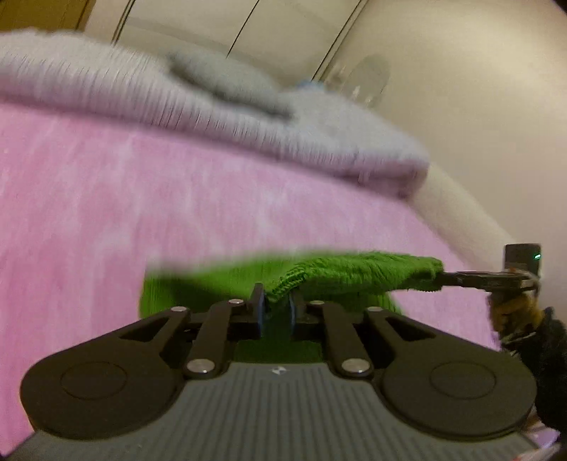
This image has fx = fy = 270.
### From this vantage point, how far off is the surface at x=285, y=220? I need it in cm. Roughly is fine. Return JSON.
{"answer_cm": 41}

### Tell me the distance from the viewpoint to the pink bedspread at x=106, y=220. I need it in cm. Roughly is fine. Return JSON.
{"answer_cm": 24}

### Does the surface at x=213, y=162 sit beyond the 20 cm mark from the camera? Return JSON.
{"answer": true}

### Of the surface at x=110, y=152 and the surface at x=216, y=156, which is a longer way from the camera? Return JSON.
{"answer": "surface at x=216, y=156"}

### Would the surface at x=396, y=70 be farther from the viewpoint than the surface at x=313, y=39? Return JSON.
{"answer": false}

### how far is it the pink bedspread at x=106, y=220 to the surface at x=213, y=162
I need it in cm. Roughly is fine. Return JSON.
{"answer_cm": 22}

